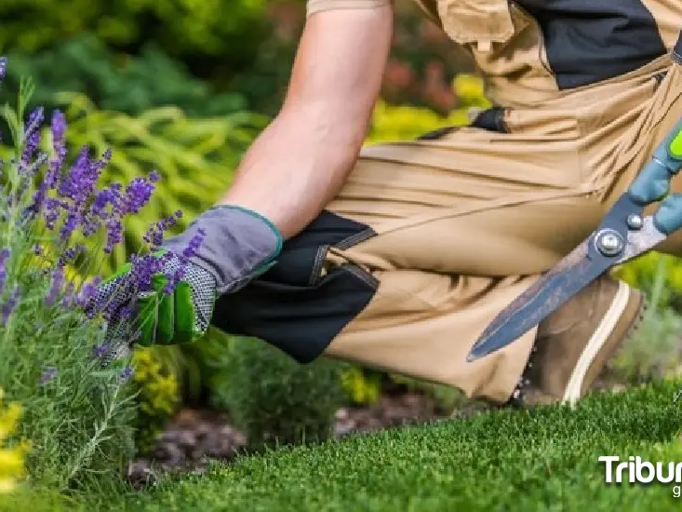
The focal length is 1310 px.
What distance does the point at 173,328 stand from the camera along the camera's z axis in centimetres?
253

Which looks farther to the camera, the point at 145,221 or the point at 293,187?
the point at 145,221

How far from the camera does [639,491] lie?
1.98 meters

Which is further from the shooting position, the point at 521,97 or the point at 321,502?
the point at 521,97

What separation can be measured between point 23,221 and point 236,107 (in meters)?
2.97

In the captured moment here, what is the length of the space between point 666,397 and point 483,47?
93cm

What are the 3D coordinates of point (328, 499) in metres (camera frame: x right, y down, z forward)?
(-0.02, 0.38, 2.02)

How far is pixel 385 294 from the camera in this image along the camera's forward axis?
294cm

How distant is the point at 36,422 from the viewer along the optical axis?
207 centimetres

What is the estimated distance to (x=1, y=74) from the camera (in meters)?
2.28

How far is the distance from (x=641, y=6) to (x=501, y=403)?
95 cm

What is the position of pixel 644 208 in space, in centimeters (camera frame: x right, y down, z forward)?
(59, -9, 257)

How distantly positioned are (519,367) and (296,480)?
3.02ft

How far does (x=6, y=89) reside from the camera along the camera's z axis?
453cm

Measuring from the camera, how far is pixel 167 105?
490 cm

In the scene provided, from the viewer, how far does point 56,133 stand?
2.16m

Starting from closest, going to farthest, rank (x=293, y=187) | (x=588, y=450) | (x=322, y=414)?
(x=588, y=450) < (x=293, y=187) < (x=322, y=414)

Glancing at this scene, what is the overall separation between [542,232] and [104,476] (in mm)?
1165

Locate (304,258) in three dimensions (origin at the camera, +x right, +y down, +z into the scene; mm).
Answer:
(-79, 5, 2839)

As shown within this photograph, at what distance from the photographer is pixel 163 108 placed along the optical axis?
4582mm

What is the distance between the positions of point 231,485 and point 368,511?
0.39 metres

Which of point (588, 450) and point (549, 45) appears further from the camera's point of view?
point (549, 45)

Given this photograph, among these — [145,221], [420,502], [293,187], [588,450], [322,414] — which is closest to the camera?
[420,502]
